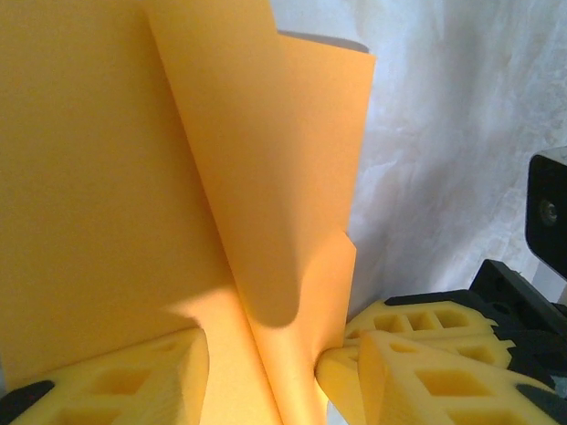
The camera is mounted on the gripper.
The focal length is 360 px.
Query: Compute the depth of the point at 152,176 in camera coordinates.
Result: 0.071 metres.
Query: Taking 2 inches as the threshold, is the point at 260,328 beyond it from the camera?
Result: Yes.
